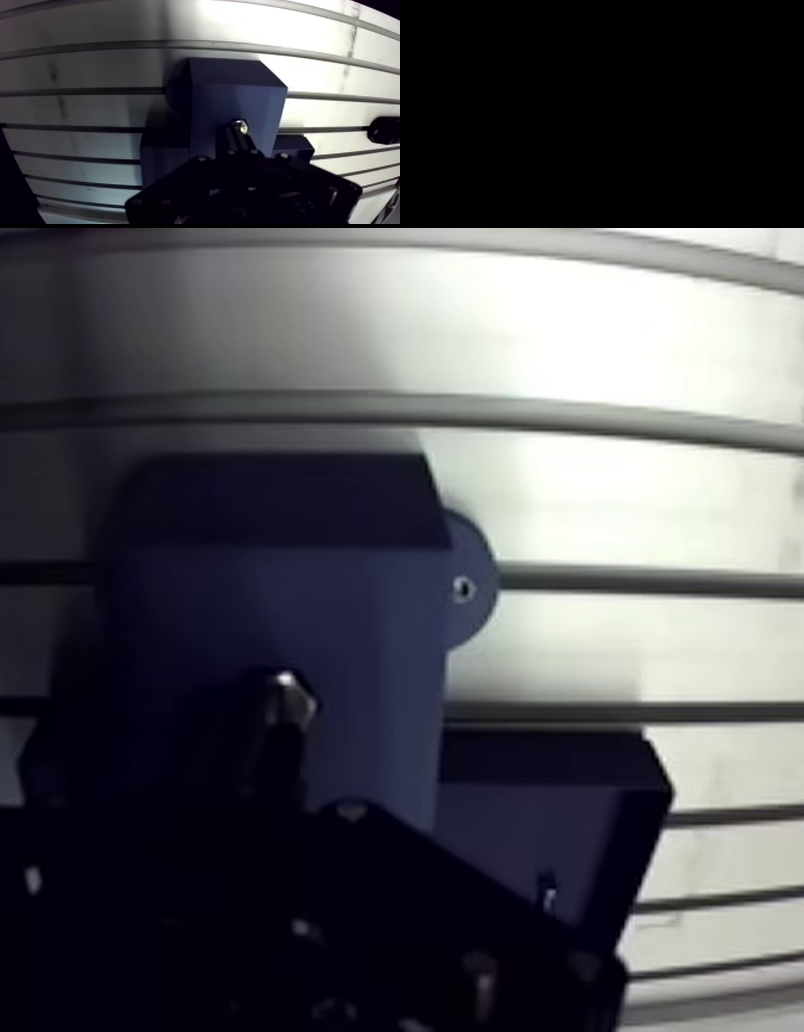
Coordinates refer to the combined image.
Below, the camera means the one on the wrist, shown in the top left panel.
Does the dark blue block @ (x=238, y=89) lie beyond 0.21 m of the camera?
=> no
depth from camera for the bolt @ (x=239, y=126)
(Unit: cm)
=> 17.5
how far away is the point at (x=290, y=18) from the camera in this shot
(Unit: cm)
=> 20.3
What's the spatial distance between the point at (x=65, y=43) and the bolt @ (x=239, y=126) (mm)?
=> 189
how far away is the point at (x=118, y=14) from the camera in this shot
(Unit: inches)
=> 7.7
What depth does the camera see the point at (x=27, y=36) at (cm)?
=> 19.3
